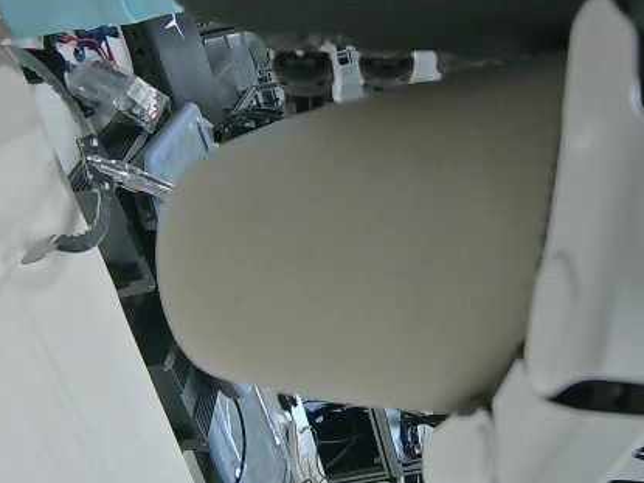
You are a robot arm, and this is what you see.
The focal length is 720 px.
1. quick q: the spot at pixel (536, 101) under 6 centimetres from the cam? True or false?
False.
